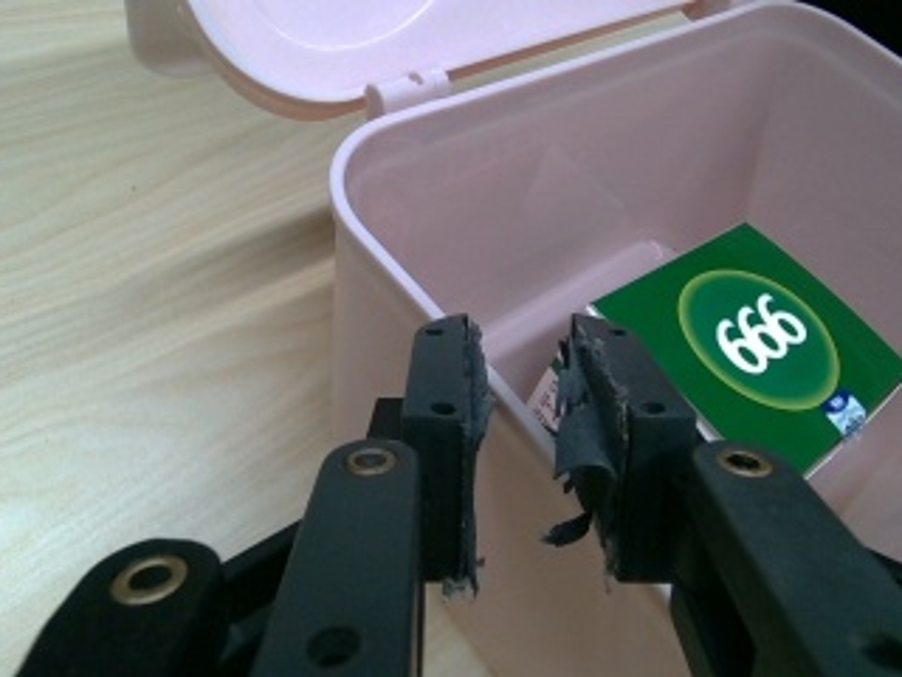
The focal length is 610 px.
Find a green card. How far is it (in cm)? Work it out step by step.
Location: (785, 373)
Opposite edges: (669, 262), (851, 435)
Span in the image = √((851 − 669)² + (435 − 262)²) = 251 px
Actual span ≈ 7.4 cm
Depth = focal length × actual span ÷ span in the image = 610 × 7.4 ÷ 251 = 18.0 cm
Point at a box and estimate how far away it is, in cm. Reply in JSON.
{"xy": [522, 190], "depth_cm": 20.1}
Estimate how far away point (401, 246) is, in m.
0.18
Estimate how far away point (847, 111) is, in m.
0.23
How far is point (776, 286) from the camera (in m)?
0.21
